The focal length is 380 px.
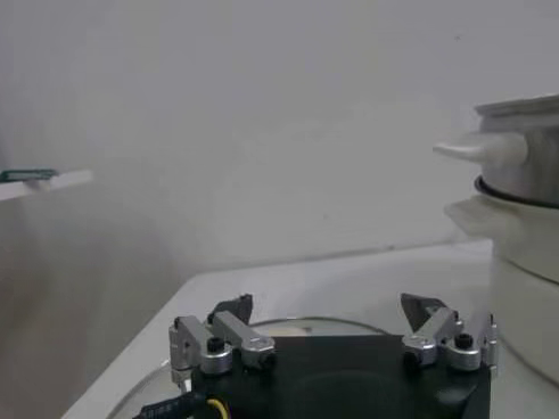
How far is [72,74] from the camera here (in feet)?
2.081

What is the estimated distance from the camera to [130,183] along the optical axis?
0.667 m

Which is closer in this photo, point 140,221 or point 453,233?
point 453,233

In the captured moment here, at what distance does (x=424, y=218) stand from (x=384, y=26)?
0.310m

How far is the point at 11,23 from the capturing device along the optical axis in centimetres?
62.6

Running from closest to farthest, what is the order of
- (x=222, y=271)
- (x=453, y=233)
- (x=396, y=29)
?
(x=396, y=29) → (x=453, y=233) → (x=222, y=271)

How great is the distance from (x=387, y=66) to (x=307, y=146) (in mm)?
175

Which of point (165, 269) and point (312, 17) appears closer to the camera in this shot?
point (312, 17)

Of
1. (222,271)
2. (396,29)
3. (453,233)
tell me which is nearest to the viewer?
(396,29)

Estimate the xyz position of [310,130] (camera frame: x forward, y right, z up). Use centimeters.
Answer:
(60.8, 5.1, 12.8)

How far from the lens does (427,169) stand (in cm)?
59.8

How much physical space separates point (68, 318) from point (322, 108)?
0.619m

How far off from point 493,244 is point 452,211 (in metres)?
0.048

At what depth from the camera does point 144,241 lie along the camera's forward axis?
2.263 ft

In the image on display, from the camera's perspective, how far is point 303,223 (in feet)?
2.117

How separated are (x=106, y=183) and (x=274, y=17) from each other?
0.396m

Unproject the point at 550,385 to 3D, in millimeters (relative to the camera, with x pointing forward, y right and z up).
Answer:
(274, 213, -138)

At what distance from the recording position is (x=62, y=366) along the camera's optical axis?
77.3cm

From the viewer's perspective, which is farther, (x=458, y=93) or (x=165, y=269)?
(x=165, y=269)

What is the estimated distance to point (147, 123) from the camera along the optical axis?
2.095ft

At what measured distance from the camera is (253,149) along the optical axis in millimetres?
627

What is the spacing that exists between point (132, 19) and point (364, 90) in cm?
38.0

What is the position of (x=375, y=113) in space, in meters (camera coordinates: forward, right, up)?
(0.589, 0.153, 0.153)
